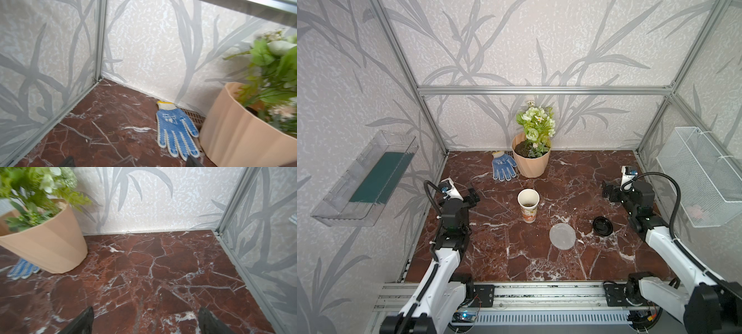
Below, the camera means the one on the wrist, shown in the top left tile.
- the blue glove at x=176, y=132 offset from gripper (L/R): right by 15.4 centimetres
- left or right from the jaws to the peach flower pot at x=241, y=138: right
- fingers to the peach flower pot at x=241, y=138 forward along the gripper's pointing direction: 14.2 centimetres
